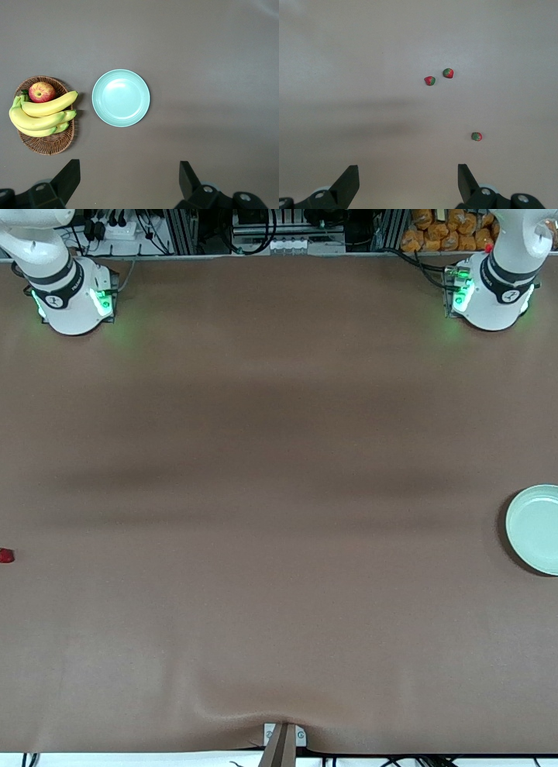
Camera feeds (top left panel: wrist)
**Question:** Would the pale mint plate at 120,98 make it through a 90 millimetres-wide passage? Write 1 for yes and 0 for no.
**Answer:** 0

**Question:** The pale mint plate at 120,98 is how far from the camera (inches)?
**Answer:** Around 23.5 inches

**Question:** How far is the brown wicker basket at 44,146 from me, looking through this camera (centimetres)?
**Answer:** Around 61.0 centimetres

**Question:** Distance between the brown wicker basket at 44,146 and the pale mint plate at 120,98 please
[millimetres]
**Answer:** Around 330 millimetres

